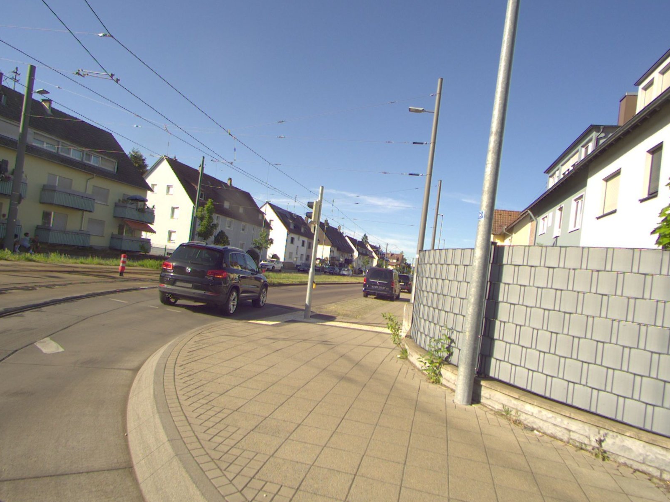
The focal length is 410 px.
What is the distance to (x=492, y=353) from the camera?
449 centimetres

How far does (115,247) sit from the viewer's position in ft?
123

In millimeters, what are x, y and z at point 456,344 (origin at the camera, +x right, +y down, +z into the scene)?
(1506, 1114, 5093)

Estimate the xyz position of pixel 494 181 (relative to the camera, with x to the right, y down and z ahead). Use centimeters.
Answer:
(172, -72, 447)

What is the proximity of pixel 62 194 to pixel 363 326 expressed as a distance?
29.8 metres

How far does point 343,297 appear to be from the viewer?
23394 mm

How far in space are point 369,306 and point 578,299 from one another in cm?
1543

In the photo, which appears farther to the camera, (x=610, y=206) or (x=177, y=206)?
(x=177, y=206)

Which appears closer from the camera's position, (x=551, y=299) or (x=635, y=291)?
(x=635, y=291)

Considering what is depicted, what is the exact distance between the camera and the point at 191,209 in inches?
1951

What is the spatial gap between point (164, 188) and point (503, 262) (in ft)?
171

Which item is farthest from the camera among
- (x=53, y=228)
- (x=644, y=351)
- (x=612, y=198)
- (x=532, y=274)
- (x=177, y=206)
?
(x=177, y=206)

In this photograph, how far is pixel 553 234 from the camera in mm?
21727

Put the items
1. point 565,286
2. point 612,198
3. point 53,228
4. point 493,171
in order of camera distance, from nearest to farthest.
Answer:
point 565,286
point 493,171
point 612,198
point 53,228

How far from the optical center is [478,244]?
175 inches

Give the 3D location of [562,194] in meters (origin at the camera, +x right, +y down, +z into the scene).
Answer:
(11.61, -2.78, 21.22)

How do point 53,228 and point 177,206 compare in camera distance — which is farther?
point 177,206

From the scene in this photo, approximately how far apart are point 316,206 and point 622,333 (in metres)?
8.44

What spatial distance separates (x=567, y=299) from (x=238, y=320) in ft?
25.3

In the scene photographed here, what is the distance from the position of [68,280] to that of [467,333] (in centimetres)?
1267

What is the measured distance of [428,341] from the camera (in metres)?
5.85

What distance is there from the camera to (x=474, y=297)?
442 cm

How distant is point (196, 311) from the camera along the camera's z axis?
33.6ft
